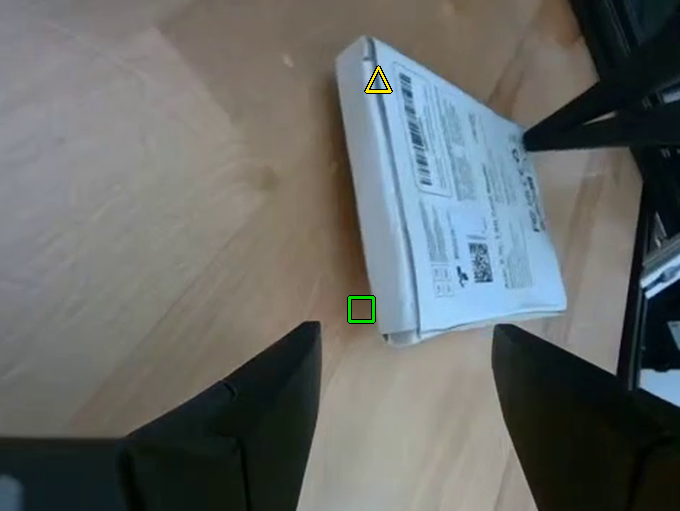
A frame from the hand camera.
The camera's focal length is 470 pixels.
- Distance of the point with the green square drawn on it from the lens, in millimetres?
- 144 millimeters
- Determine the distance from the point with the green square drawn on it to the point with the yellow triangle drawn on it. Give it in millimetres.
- 68 millimeters
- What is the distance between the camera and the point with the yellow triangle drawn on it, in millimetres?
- 136 millimeters
